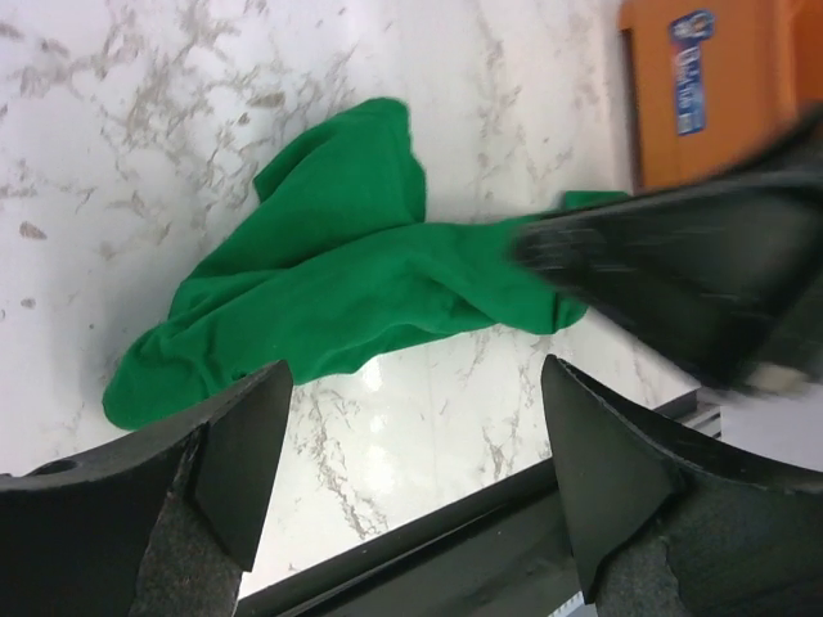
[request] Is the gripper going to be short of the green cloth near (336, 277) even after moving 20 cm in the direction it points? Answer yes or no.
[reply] No.
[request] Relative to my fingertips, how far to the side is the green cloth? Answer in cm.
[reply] left 4.3
